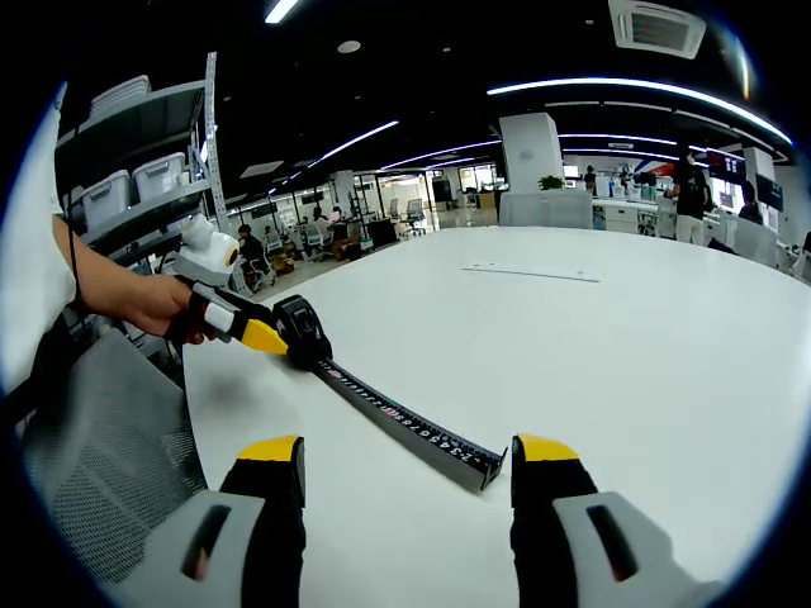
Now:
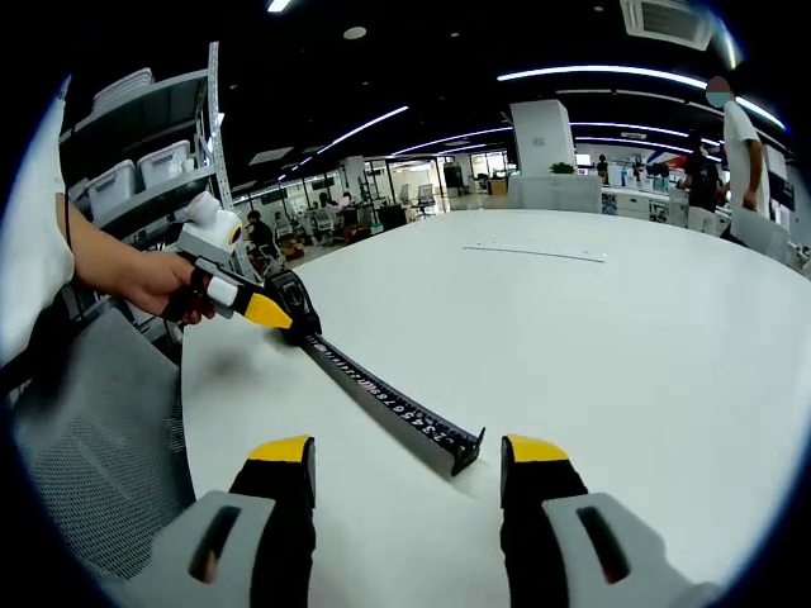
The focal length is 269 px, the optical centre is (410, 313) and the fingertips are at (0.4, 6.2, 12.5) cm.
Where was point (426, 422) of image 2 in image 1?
[452, 444]
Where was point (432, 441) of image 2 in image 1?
[462, 462]
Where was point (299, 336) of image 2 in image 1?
[310, 361]
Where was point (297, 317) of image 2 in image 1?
[306, 342]
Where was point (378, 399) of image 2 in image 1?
[403, 425]
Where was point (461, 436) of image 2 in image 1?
[486, 455]
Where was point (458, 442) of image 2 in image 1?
[483, 460]
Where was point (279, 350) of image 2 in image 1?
[289, 374]
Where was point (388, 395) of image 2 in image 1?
[412, 421]
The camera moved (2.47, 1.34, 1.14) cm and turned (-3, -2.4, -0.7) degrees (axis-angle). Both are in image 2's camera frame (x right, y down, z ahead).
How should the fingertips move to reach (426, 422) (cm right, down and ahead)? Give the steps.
Match in image 1: (452, 444)
Lens distortion: too large to triangulate
Depth by eye ≈ 15.8 cm
Right of the camera ≈ 1.0 cm
Down from the camera ≈ 6.8 cm
Offset = (right, down, depth) − fingertips = (1.0, 6.8, 15.8) − (0.4, 6.2, 12.5) = (0.6, 0.6, 3.3) cm
Between the fingers? no
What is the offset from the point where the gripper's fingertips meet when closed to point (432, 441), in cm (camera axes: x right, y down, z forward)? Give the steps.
Match in image 1: (462, 462)
Lens distortion: too large to triangulate
Depth by eye ≈ 14.0 cm
Right of the camera ≈ 1.3 cm
Down from the camera ≈ 7.3 cm
Offset = (right, down, depth) − fingertips = (1.3, 7.3, 14.0) − (0.4, 6.2, 12.5) = (0.9, 1.1, 1.5) cm
Between the fingers? maybe
